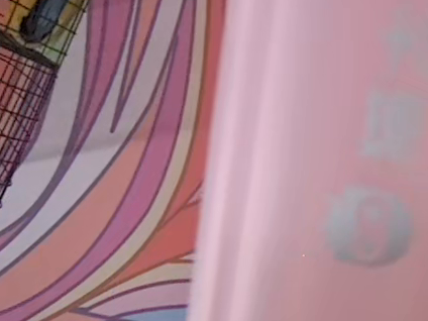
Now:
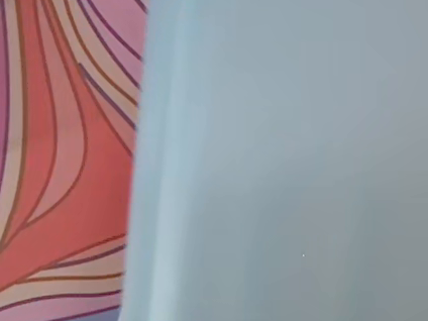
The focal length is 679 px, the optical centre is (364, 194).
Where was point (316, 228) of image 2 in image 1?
moved
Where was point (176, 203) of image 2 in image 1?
moved
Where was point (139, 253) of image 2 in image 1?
moved
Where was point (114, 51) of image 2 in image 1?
hidden
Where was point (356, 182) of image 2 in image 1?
moved
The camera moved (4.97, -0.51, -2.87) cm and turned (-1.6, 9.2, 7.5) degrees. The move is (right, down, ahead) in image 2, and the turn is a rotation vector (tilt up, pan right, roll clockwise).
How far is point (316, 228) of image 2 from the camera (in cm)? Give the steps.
Match in image 1: it moved, so can't triangulate
Depth ≈ 9.1 cm
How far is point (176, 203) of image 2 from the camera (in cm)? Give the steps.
Match in image 1: it moved, so can't triangulate
Depth ≈ 9.1 cm
